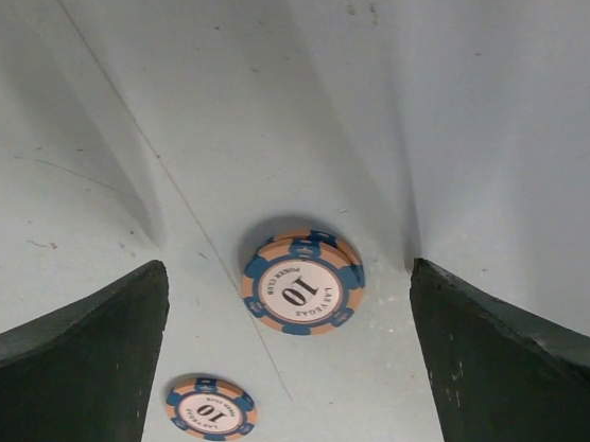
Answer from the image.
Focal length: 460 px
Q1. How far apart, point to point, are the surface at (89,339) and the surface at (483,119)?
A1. 11.0cm

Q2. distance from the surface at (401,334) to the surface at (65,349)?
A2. 11.9cm

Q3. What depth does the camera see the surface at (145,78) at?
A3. 12.4cm

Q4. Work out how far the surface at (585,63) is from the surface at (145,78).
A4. 11.4cm

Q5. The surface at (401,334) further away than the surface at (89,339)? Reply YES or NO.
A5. YES

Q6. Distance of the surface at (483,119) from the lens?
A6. 12.3cm

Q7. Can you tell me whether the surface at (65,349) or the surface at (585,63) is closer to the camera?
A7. the surface at (65,349)

